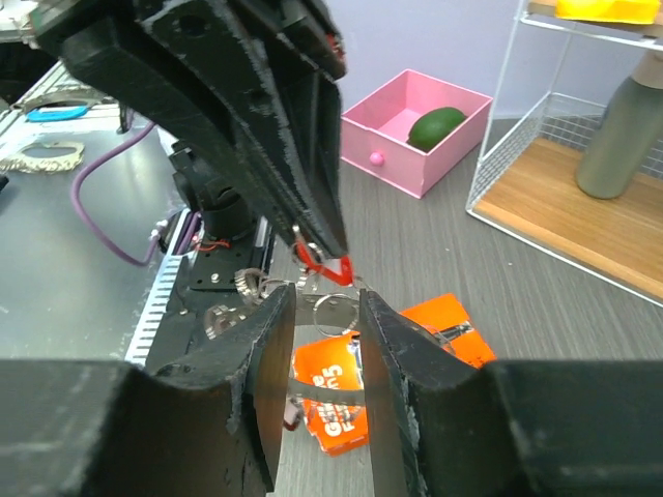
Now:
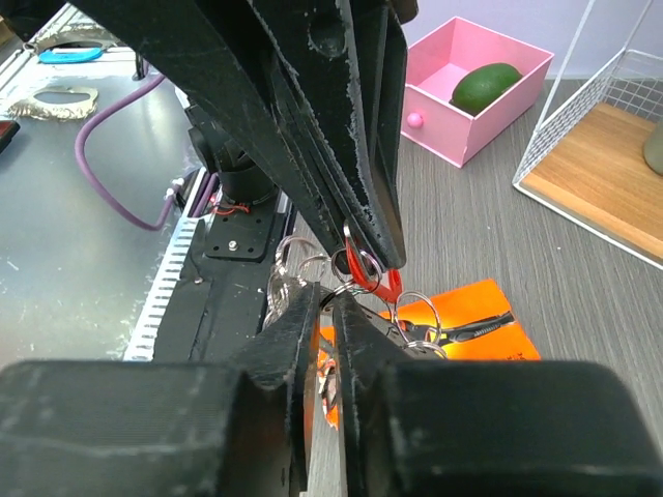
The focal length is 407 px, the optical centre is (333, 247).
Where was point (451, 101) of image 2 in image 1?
[407, 141]
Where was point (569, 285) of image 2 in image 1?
[520, 295]
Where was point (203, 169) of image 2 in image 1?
[186, 210]
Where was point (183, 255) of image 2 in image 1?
[169, 289]
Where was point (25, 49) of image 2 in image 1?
[13, 109]
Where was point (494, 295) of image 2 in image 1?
[454, 307]
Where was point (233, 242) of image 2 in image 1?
[215, 275]
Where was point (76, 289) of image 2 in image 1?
[65, 327]
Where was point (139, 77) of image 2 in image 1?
[123, 130]
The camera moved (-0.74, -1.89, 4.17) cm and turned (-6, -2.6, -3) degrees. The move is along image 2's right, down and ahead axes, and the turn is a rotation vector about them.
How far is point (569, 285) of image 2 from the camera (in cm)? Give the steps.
Same point in image 1: (520, 295)
Lens distortion: small
With the camera's turn undone = (520, 295) rotated by (6, 2.6, 3) degrees = (539, 263)
Parallax in x = 539 - 569 = -30 px
Pixels from centre = 539 - 333 = 206 px
Depth = (focal length * move right - pixels from centre * move ahead) / parallax = (407 * (-0.74) - 206 * 4.17) / (-30) = (-301.18 - 859.02) / (-30) = -1160.2 / (-30) = 38.7 cm
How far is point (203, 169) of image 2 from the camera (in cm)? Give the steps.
Same point in image 1: (186, 210)
Lens distortion: small
With the camera's turn undone = (186, 210) rotated by (6, 2.6, 3) degrees = (208, 160)
Parallax in y = 160 - 169 = -9 px, too small to triangulate
Depth by eye ≈ 53.2 cm
